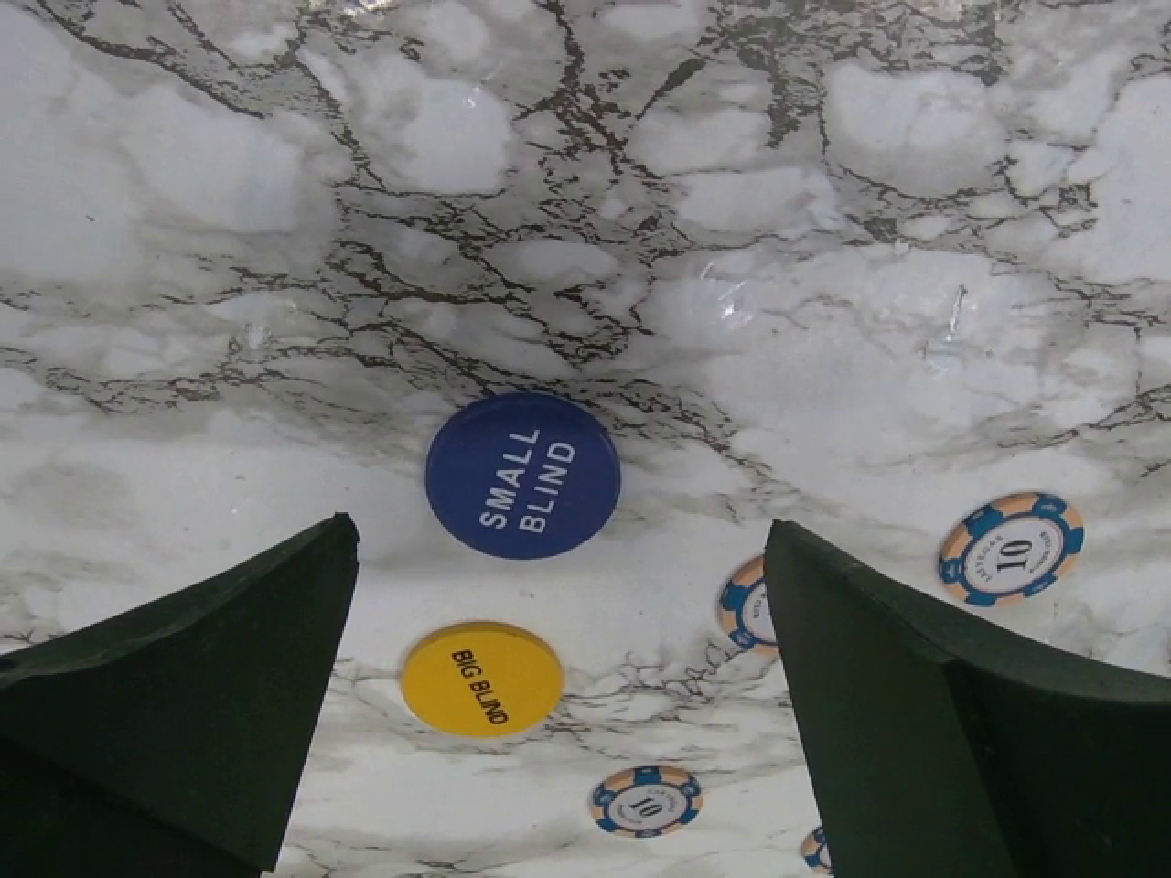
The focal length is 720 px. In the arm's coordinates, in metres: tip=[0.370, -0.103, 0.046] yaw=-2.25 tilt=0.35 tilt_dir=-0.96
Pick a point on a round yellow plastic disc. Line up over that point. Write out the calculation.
Round yellow plastic disc: at (482, 679)
Spot straight below the gripper: (552, 465)
Error right in the picture ≈ -0.023 m
Error up in the picture ≈ -0.075 m
Picture right, in the arm's axes = (cos(yaw), sin(yaw)) = (cos(-2.25), sin(-2.25)) = (-0.628, -0.778)
Picture up, in the arm's axes = (-sin(yaw), cos(yaw)) = (0.778, -0.628)
Move = error right × picture right + error up × picture up = -0.023 × (-0.628, -0.778) + (-0.075) × (0.778, -0.628) = (-0.044, 0.065) m
Target = tip + move = (0.370, -0.103) + (-0.044, 0.065) = (0.326, -0.038) m
Length of the move = √((-0.044)² + 0.065²) = 0.078 m
Lined up to begin with (within 0.02 m)? 0.078 ≥ 0.02, so no
